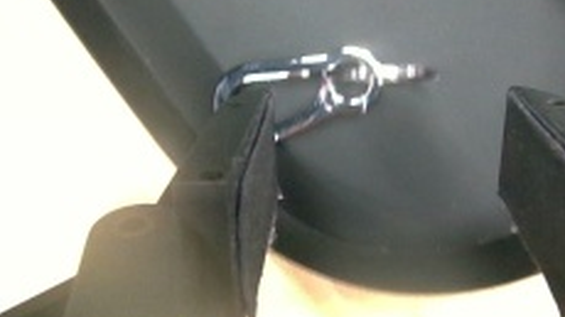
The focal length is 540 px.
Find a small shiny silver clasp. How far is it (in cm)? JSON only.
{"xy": [350, 67], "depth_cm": 15.7}
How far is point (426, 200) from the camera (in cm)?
15.8
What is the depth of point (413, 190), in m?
0.16
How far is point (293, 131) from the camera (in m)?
0.16
